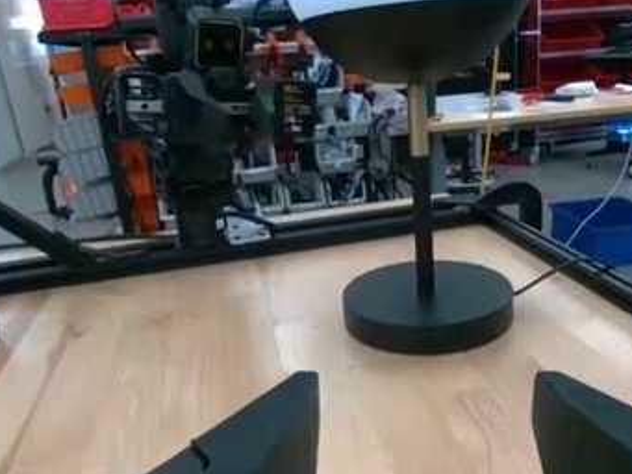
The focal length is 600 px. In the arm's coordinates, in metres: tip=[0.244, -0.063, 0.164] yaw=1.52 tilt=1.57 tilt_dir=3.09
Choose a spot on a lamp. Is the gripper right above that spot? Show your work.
Lamp: pixel (406, 17)
Spot straight below the gripper: below the image
Gap right in the image ≈ 0.023 m
Gap up in the image ≈ 0.331 m
Image right, in the arm's axes = (cos(yaw), sin(yaw)) = (cos(1.52), sin(1.52)) = (0.051, 0.999)
Image up, in the arm's axes = (-sin(yaw), cos(yaw)) = (-0.999, 0.051)
Move = gap right × image right + gap up × image up = 0.023 × (0.051, 0.999) + 0.331 × (-0.999, 0.051) = (-0.329, 0.040) m
Goal = tip + move = (0.244, -0.063) + (-0.329, 0.040) = (-0.085, -0.023) m
Length of the move = √((-0.329)² + 0.040²) = 0.331 m
Lined up (within 0.02 m)? 0.331 ≥ 0.02, so no
